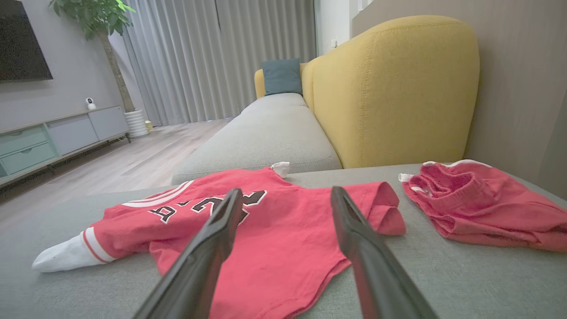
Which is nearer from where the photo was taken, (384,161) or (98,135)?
(384,161)

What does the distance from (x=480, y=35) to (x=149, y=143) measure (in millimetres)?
3103

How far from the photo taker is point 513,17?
42.1cm

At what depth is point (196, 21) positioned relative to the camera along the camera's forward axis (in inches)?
125.98

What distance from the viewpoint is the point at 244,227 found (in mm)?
296

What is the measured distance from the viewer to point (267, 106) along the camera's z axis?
1.72 meters

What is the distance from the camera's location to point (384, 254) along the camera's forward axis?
70mm

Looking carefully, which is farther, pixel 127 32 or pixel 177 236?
pixel 127 32

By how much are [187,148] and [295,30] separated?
2.43 m

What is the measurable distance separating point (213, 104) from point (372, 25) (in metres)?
3.07

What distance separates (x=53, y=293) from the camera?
0.819ft

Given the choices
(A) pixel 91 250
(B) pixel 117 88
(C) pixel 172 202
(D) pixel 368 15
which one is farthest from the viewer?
(B) pixel 117 88

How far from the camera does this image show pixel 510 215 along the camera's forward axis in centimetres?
22.9

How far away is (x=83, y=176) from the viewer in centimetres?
187.7

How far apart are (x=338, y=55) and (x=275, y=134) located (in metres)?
0.35

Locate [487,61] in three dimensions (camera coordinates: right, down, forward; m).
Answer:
(0.491, -0.279, 0.500)

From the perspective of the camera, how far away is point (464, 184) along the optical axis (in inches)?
10.33

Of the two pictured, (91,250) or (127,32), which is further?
(127,32)

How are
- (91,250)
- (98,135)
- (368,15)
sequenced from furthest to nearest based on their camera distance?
(98,135) → (368,15) → (91,250)

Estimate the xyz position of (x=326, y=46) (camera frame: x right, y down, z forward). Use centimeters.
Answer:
(50.5, -153.0, 253.6)

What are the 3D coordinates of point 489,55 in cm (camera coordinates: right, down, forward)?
(49.0, -29.0, 49.2)

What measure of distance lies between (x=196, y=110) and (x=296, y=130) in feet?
11.21

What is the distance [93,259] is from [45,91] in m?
3.12
